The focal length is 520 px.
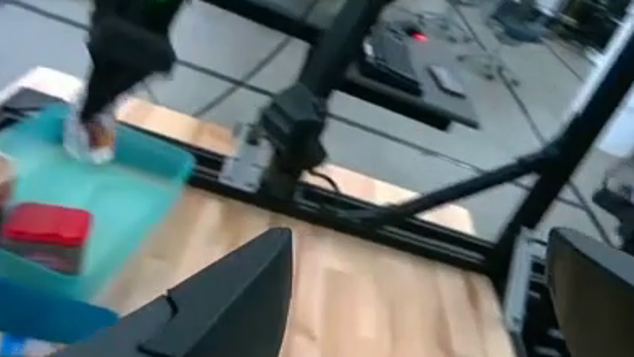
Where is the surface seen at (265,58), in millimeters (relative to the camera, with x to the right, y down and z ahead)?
(-313, -745, 3282)

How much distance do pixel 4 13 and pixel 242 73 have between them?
1.19 metres

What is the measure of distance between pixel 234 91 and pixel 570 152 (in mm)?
2299

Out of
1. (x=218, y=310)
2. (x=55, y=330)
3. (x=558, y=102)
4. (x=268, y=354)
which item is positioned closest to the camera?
(x=218, y=310)

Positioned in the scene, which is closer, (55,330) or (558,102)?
(55,330)

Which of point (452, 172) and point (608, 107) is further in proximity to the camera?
point (452, 172)

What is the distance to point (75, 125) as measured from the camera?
514mm

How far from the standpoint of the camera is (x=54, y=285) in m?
0.49

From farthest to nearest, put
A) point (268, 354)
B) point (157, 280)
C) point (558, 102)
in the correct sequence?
point (558, 102), point (157, 280), point (268, 354)

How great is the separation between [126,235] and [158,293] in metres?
0.07

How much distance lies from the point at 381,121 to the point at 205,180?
2.50 m

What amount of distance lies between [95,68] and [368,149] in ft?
7.84

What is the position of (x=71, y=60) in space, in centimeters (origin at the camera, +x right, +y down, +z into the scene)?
(-115.5, -56.3, 259.6)

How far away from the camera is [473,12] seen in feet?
16.97

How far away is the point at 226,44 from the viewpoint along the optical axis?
324.9 cm

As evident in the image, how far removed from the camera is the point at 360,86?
1164mm

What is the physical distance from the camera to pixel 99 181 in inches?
27.34

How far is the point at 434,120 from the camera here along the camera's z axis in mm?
1198

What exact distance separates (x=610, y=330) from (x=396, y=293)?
2.128 feet

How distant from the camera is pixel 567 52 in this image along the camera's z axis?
515.8cm

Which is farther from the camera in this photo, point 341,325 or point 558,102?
point 558,102

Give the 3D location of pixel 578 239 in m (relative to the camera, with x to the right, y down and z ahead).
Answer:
(0.048, 0.011, 0.092)

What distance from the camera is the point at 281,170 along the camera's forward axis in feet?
2.48
